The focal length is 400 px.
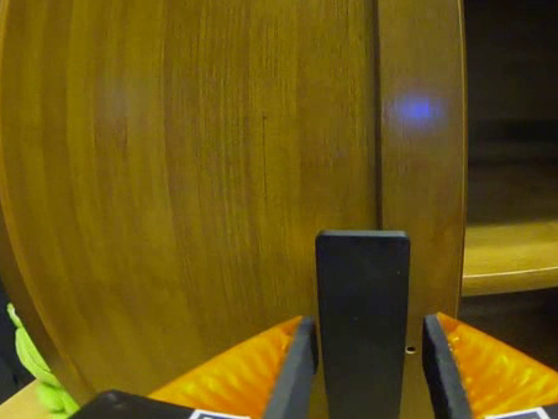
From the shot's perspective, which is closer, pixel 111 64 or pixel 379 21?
pixel 379 21

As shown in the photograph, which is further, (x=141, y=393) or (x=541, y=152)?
(x=541, y=152)

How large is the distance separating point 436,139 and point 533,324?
1.721ft

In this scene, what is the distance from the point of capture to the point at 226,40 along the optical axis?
0.483 feet

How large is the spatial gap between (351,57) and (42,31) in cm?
16.7

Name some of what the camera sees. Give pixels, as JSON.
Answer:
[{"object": "green toy", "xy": [30, 362]}]

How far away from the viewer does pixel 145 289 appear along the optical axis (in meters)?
0.20

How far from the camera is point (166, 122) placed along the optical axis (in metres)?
0.17

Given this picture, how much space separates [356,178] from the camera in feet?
0.50

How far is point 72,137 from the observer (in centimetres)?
17.9

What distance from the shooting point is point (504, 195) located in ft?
0.93

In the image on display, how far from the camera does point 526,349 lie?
43.7 centimetres

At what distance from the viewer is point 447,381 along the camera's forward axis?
0.309 feet

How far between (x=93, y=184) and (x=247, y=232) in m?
0.08

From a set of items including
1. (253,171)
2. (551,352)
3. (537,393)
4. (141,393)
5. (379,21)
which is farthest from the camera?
(551,352)

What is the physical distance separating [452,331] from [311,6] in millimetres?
148

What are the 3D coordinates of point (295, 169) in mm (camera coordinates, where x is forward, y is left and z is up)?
(157, -7, 18)

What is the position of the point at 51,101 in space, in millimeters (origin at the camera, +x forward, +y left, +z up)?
(177, 123, 54)
